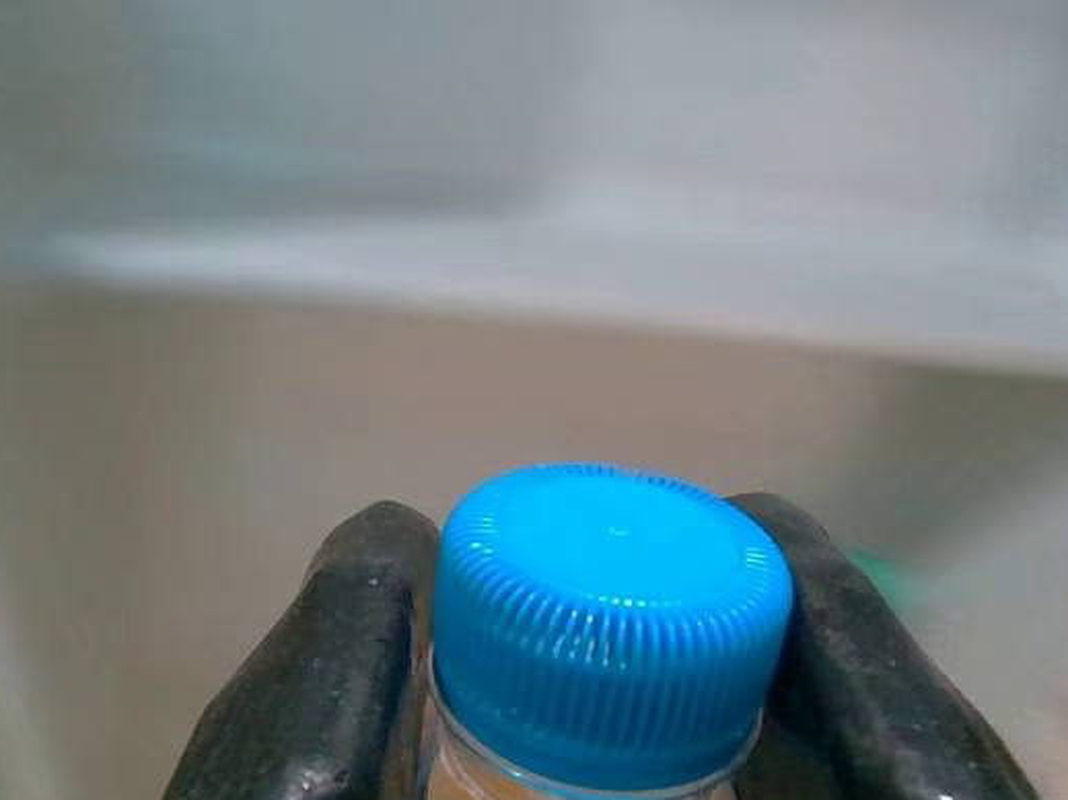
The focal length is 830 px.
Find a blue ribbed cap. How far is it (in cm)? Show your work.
Location: (612, 601)
Opposite edges: (437, 600), (776, 657)
Apparent size = sqrt((776 - 437)^2 + (657 - 600)^2) = 344 px
True size ≈ 2.9 cm
Distance = focal length * true size / apparent size = 830 * 2.9 / 344 = 7.0 cm
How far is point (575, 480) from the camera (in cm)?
8.1
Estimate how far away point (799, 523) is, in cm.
8.1
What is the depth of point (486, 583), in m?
0.067
